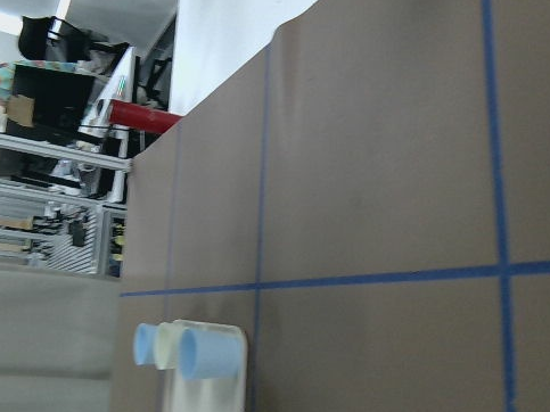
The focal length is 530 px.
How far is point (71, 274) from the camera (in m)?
2.00
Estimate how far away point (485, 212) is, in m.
0.45
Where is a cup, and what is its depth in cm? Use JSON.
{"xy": [208, 352], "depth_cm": 75.5}
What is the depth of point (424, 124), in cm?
52.6
